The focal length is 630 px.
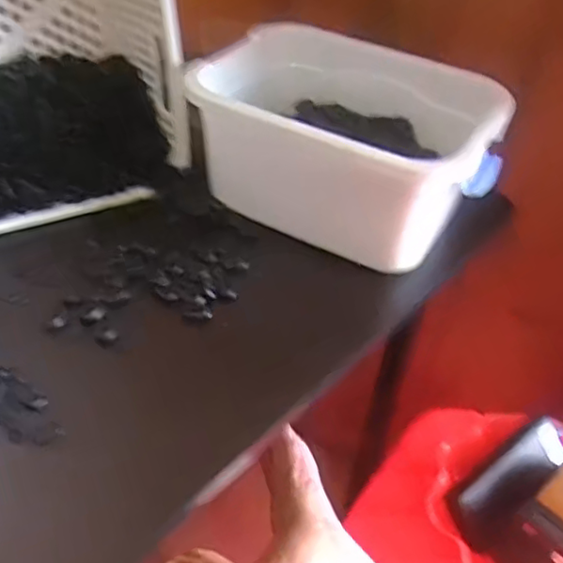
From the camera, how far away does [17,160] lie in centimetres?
55.7

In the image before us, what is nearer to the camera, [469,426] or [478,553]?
[478,553]

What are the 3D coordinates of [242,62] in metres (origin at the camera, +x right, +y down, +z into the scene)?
(-0.036, -0.202, 0.581)

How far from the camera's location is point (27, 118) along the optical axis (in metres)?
0.563

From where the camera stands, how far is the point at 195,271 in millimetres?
531

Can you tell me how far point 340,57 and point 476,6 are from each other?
214mm

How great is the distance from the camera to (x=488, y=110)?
55.9cm

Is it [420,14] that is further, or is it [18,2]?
[420,14]

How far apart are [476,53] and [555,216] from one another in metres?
0.217

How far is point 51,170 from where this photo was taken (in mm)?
569

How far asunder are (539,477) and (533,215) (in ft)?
1.047

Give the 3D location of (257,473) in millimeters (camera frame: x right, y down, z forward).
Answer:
(-25, 198, 647)

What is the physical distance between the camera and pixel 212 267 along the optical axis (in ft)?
1.757

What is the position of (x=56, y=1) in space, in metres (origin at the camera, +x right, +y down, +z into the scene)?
(-0.208, -0.259, 0.584)

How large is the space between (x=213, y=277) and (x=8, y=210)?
0.630ft

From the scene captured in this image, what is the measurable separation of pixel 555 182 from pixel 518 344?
235mm

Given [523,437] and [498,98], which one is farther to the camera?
[523,437]

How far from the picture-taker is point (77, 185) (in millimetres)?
577

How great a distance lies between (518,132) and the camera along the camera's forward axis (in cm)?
77.6

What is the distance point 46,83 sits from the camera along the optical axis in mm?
574

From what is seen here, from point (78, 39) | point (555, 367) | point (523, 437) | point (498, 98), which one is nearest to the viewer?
point (498, 98)

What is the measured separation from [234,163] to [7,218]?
0.204m

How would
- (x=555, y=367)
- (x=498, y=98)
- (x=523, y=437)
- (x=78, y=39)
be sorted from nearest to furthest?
1. (x=498, y=98)
2. (x=78, y=39)
3. (x=523, y=437)
4. (x=555, y=367)
